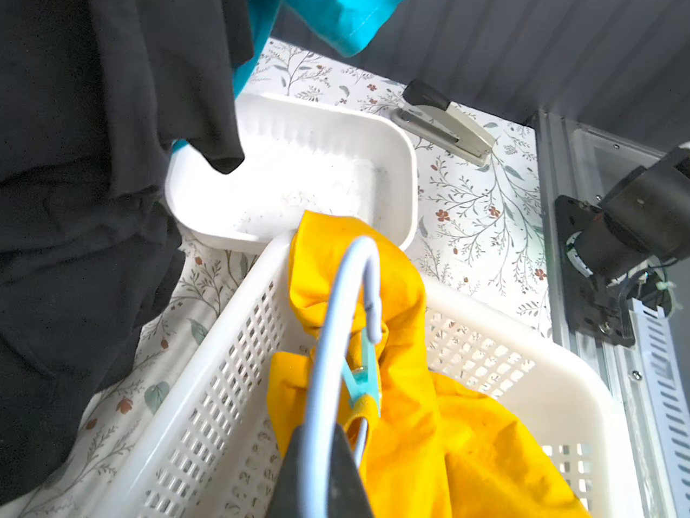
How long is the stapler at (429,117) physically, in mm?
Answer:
Approximately 141 millimeters.
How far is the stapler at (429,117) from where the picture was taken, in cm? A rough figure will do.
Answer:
The depth is 53 centimeters.
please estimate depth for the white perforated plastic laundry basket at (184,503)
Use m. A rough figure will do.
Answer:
Estimated at 0.22 meters.
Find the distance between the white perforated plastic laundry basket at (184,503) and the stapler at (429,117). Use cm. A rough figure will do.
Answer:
Looks like 50 centimeters.
